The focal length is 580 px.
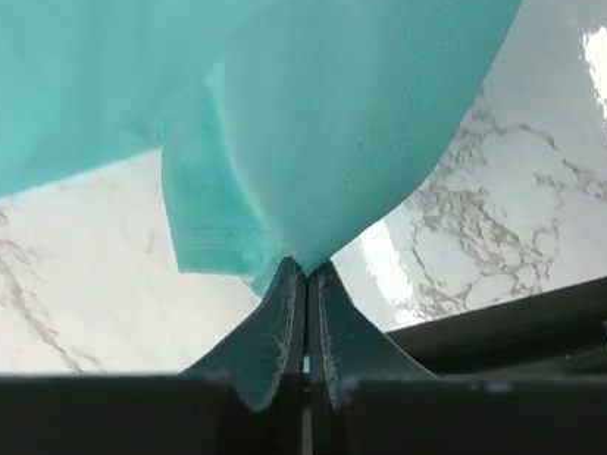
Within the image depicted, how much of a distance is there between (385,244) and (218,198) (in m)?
0.082

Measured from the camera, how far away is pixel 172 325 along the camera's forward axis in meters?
0.317

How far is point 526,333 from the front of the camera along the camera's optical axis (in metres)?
0.248

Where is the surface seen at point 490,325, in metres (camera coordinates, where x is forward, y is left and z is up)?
(0.252, -0.082, -0.043)

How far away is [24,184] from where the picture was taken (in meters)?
0.327

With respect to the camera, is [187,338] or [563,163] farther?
[187,338]

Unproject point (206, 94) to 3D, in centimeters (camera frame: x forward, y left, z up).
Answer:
(26.8, 4.6, 6.3)

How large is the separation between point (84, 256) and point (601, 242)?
0.262 m

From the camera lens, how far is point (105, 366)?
34.5cm

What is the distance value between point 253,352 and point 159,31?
0.725 ft

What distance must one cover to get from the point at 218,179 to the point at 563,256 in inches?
6.12

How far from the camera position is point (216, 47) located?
26.2 cm

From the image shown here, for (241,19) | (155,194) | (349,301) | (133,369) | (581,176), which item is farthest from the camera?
(133,369)

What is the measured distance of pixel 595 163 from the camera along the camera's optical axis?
21.7cm

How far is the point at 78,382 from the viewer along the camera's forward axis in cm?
3.5

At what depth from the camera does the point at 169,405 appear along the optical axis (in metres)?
0.034

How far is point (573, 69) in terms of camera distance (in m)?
0.210

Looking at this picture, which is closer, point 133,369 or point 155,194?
point 155,194

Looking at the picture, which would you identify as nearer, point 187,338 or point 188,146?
point 188,146

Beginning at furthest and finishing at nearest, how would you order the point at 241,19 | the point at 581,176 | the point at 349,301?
the point at 241,19 > the point at 581,176 > the point at 349,301

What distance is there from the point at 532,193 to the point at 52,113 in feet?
0.789

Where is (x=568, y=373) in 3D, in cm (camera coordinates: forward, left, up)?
(24.2, -11.1, -6.1)

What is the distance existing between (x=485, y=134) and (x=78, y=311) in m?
0.249
